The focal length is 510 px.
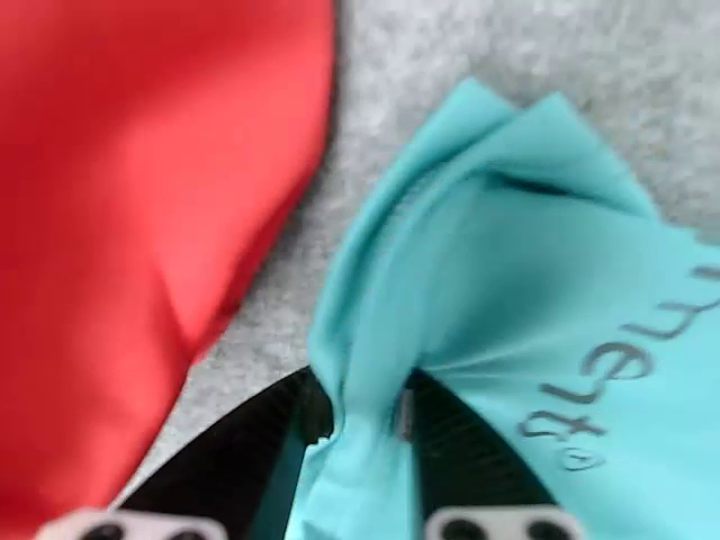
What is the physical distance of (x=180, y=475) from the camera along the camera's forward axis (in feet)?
0.287

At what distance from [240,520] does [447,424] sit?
0.043 m

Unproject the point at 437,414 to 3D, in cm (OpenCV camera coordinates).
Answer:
(1.8, 3.0, 10.4)

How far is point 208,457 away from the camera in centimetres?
9.2

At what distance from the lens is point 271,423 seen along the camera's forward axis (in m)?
0.102

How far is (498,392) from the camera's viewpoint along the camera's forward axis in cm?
13.3

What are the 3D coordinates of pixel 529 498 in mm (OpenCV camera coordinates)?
(29, 37, 82)

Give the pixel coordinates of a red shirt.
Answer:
[135, 225]

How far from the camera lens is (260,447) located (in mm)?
95

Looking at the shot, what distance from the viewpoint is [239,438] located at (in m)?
0.098

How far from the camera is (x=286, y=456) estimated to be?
0.099 m

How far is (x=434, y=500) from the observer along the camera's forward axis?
81 mm
